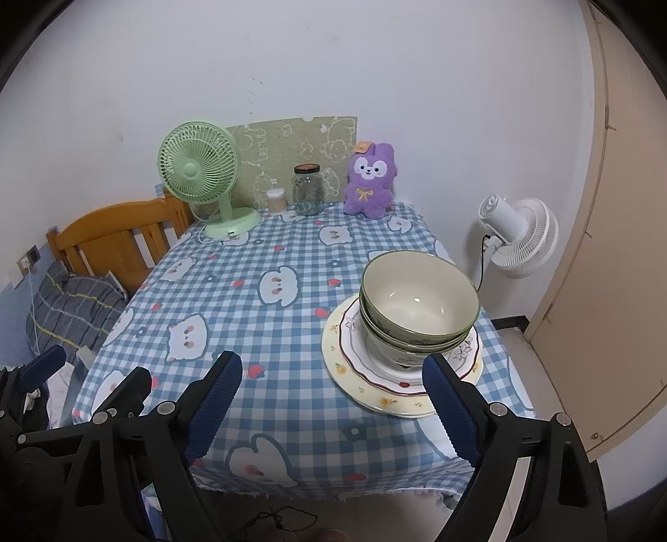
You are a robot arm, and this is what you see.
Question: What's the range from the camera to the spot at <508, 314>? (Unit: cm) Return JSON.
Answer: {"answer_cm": 119.1}

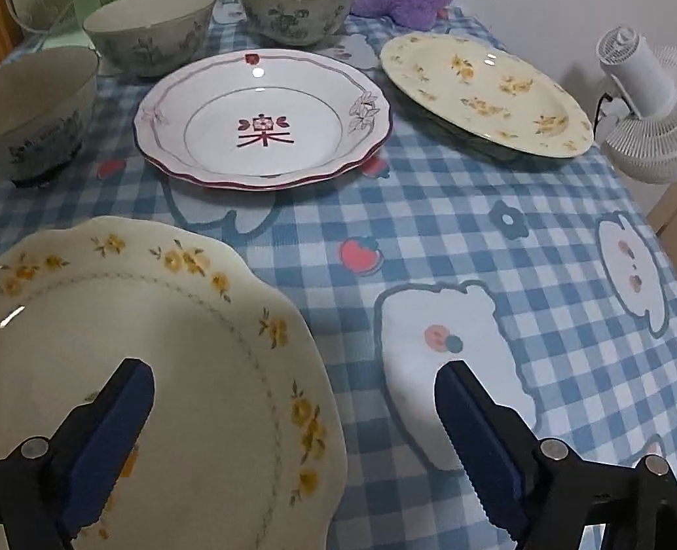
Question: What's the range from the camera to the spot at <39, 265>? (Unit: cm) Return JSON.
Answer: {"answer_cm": 16.7}

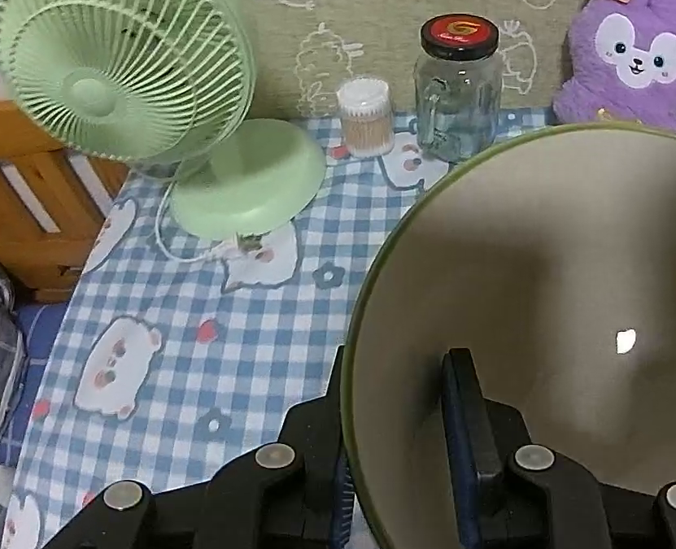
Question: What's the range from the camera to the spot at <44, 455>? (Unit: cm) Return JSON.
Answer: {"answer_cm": 36.9}

